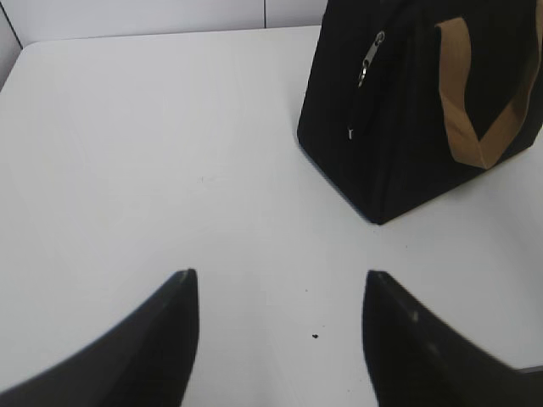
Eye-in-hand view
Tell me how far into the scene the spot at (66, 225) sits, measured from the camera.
373 millimeters
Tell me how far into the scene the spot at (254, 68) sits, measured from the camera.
556 millimeters
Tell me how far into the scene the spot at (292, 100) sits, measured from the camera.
509 millimeters
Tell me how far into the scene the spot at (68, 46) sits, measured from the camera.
587 millimeters
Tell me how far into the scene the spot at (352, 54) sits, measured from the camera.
333 millimeters
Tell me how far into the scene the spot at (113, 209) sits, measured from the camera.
387 millimeters
